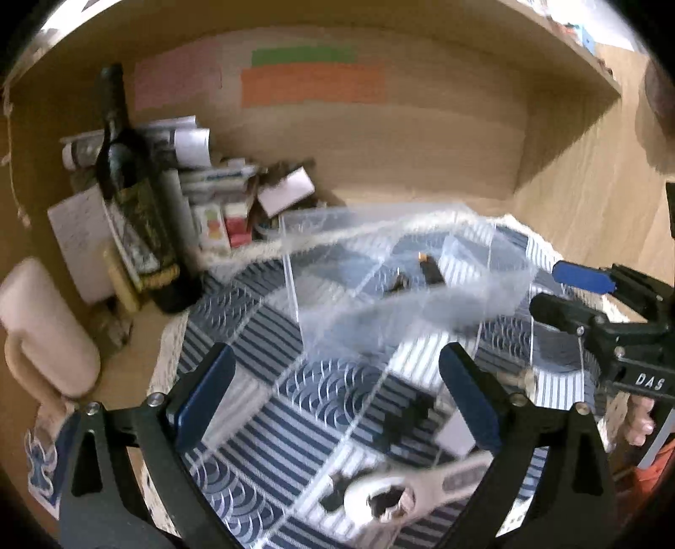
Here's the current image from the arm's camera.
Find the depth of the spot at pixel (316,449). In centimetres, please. Approximately 16.3 centimetres
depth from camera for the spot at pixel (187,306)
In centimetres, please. Approximately 27.1 centimetres
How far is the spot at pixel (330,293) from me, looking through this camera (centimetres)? Approximately 29.4 centimetres
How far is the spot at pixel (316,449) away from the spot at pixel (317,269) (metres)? Approximately 0.216 metres
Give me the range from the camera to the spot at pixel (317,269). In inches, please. Approximately 13.0 inches
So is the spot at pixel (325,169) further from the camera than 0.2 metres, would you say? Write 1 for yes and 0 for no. 1
